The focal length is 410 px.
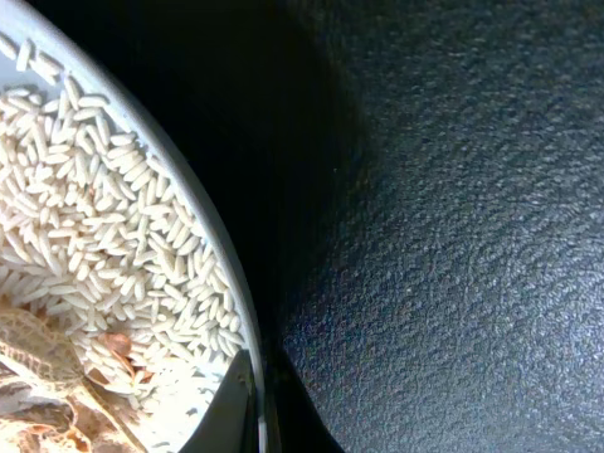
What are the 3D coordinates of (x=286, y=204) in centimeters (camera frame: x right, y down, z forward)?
(-0.4, -0.5, 8.7)

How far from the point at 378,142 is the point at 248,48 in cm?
3.0

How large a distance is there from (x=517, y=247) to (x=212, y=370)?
72mm

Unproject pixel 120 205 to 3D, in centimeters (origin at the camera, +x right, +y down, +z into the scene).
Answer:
(-4.0, -0.5, 8.6)

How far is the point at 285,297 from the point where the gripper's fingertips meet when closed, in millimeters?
18

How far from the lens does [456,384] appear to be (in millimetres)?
97

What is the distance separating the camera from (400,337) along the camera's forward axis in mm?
94

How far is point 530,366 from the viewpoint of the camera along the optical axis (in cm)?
9.2

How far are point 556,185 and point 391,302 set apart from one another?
0.038m

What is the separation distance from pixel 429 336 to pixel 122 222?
0.073m

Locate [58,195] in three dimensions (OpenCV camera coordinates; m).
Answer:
(-0.053, -0.007, 0.085)

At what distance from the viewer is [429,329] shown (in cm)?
9.2

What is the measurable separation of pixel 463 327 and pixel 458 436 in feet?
0.104

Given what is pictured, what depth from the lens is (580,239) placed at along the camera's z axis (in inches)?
3.16

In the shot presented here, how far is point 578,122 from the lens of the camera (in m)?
0.073

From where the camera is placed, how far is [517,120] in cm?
7.4

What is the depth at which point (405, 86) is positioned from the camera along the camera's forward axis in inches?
2.95

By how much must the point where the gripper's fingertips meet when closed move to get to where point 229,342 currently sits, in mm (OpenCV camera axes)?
(-8, -7, 0)

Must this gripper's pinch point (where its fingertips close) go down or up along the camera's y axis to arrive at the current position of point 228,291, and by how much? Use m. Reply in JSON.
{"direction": "up", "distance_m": 0.019}

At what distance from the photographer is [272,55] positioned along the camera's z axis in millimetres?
76

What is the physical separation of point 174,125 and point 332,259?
44 mm

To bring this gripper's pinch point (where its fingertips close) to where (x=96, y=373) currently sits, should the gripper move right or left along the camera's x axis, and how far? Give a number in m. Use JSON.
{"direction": "left", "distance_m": 0.043}
